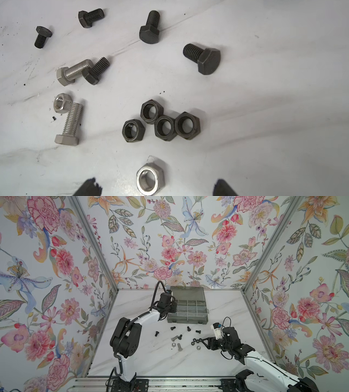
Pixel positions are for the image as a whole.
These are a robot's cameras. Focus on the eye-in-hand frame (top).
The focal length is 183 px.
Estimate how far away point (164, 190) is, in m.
0.167
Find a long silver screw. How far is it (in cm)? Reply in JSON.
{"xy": [69, 124], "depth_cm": 22.6}
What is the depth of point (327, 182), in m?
0.119
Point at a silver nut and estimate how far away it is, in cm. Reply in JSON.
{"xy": [151, 183], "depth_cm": 17.3}
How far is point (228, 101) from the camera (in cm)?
16.0
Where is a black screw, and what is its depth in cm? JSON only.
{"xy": [96, 70], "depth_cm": 23.0}
